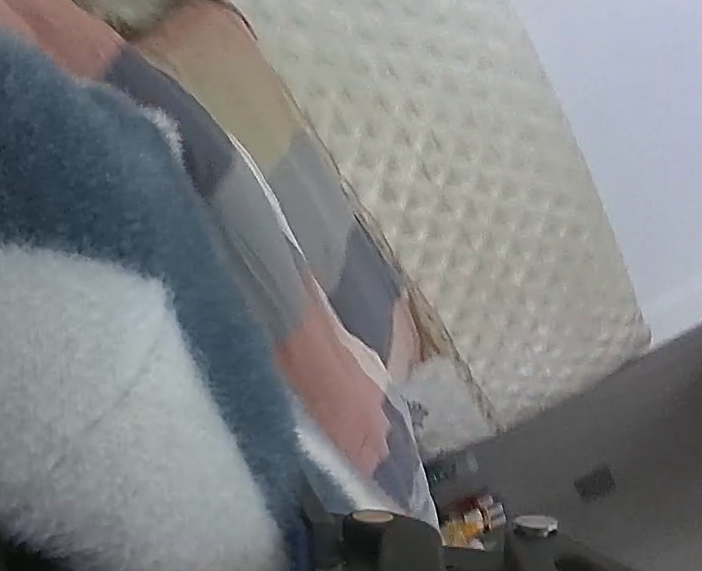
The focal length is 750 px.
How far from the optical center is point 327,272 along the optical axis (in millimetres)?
1041

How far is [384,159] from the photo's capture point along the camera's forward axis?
45.22 inches

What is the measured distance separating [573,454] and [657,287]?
0.41 meters

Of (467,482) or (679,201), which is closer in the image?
(679,201)

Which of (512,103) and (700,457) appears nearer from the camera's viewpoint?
(512,103)

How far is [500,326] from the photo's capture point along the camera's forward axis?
4.429 feet

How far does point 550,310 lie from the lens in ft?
4.46

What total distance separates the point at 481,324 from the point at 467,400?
17.4cm

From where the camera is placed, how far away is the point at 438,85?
110.8 cm

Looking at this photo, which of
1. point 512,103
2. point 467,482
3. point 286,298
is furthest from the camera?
point 467,482

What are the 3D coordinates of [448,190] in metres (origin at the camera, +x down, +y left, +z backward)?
(-0.151, -0.160, -1.199)

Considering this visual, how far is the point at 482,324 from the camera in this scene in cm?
134.1

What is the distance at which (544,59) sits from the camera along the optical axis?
119.6 cm

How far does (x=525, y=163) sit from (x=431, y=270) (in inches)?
9.39

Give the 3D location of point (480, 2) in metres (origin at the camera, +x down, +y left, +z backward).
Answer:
(-0.417, -0.207, -1.058)

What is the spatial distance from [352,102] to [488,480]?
913 millimetres

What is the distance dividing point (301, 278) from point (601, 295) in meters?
0.72

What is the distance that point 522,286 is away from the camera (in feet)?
4.33

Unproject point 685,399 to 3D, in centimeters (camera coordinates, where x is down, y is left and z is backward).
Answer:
(24.2, -76.7, -156.1)

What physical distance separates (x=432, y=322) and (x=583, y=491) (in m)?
0.70

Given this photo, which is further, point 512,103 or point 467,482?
point 467,482

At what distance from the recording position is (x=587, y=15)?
1.17m

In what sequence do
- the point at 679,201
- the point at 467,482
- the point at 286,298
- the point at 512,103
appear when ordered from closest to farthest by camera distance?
the point at 286,298 → the point at 512,103 → the point at 679,201 → the point at 467,482
